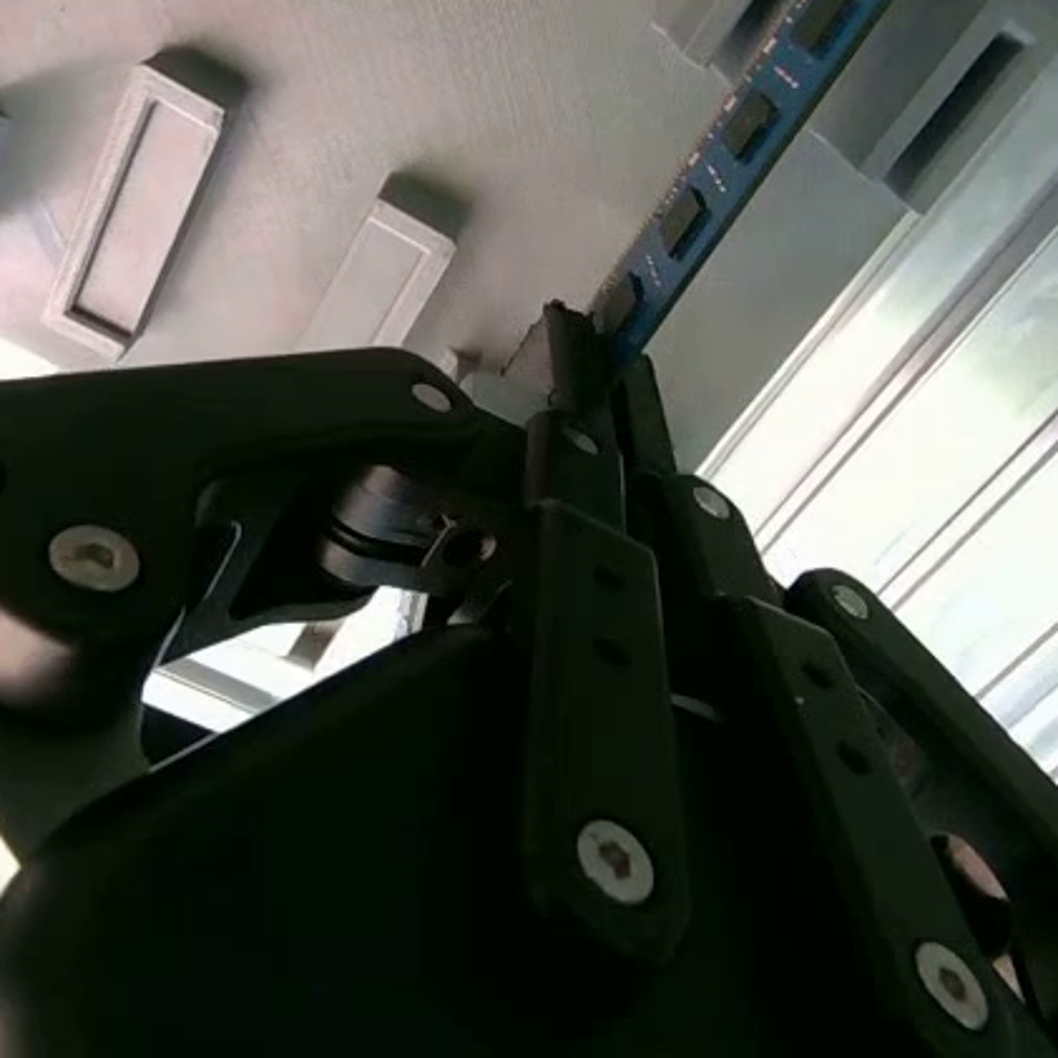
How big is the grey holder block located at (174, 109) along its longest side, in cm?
Approximately 6.1 cm

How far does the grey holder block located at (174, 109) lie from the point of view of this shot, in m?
Approximately 0.177 m

